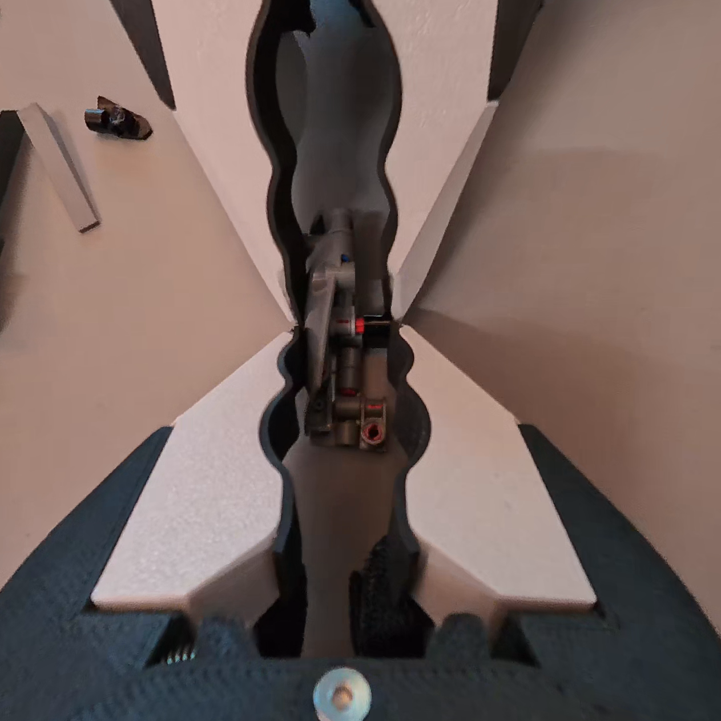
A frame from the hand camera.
Prompt: Please tell me the depth of point column 692, row 104 as seen from the camera. Measure in meters. Round it. Number only.
Response: 0.16

Prompt: Tell me how far into the scene the light grey strip at column 59, row 169 sits, measured from the camera. Measure in meters. Round it. Number only.
Response: 0.17

Prompt: Depth of the white table at column 599, row 246 from the viewer (meters)? Round it. Number only.
Response: 0.16

Prompt: Looking at this photo, what's the depth of point column 705, row 230 (meters)? Round it. Number only.
Response: 0.16

Prompt: Tell me by how much point column 52, row 442 is farther from the camera than point column 175, row 435. Measure in meters. Round it. Number only.
Response: 0.06

Prompt: Can you see whether point column 320, row 0 or point column 169, row 508 is farther from the camera?
Response: point column 320, row 0

